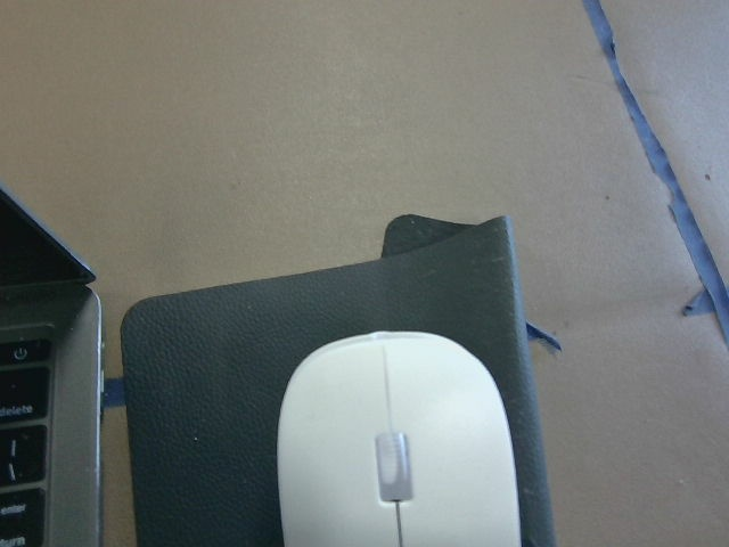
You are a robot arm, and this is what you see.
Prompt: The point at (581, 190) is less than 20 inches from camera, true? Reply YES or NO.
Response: YES.

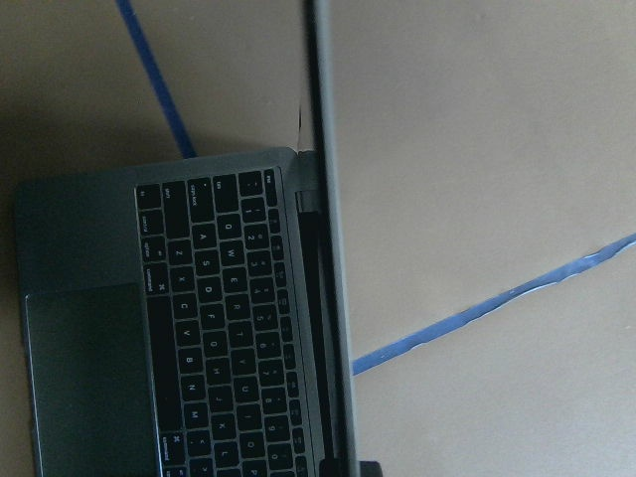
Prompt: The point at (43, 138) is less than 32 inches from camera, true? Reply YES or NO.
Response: YES.

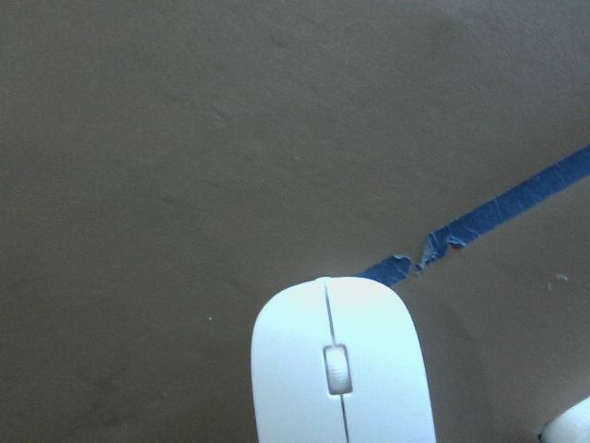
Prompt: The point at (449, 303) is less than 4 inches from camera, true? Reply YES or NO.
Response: NO.

